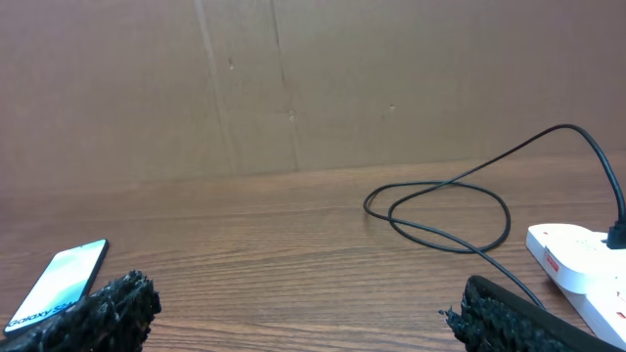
**Question:** Lateral shift needed to align the end effector with the black plug? Use a full sentence.
**Answer:** Measured sideways from the fingers, the position of the black plug is 25.9 cm right.

**Question:** In the direction the fingers point, how far is the black plug ahead of the jaws? Use a full sentence.
**Answer:** In the pointing direction, the distance still to close between the jaws and the black plug is 15.0 cm.

